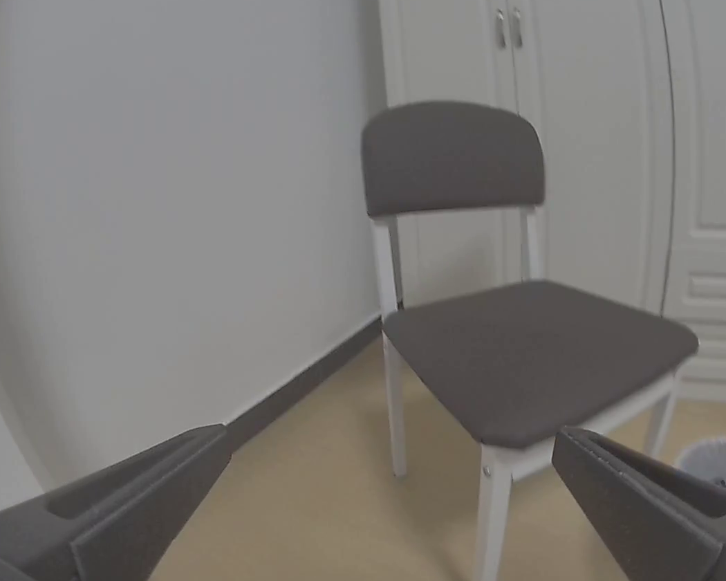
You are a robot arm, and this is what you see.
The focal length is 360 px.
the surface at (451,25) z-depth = 82.7 centimetres
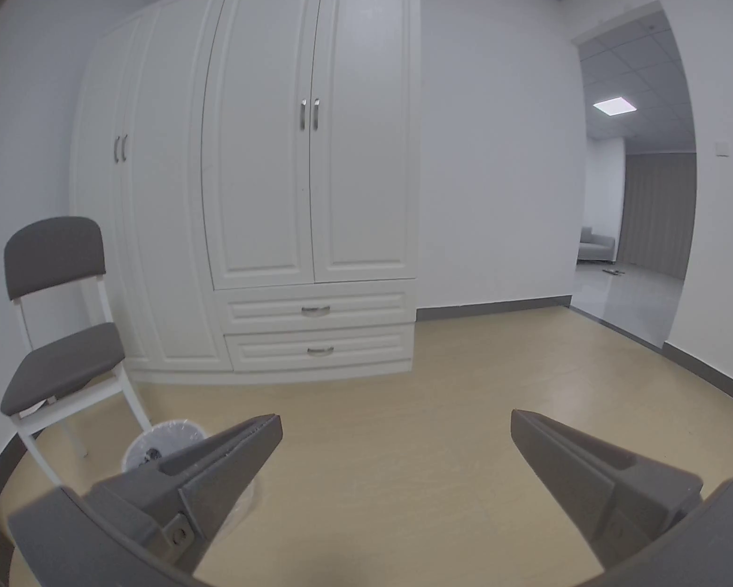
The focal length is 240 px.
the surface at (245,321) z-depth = 91.9 centimetres
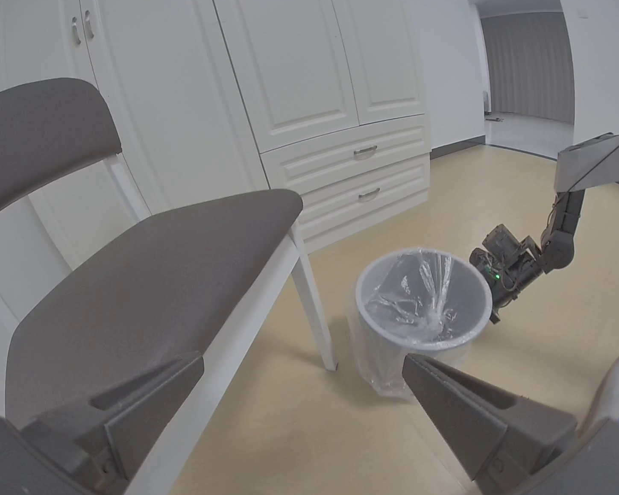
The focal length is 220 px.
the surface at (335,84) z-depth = 66.8 centimetres
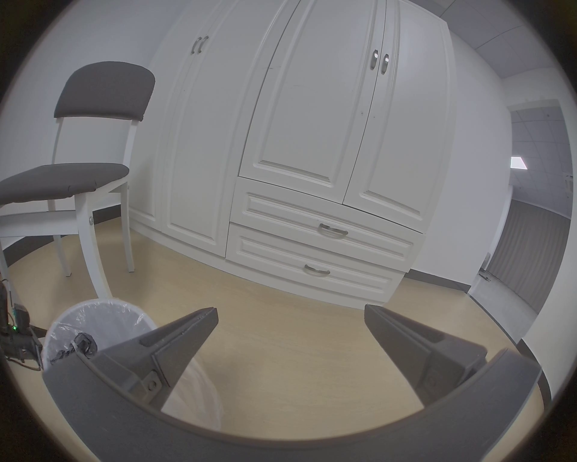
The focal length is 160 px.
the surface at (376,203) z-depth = 52.4 centimetres
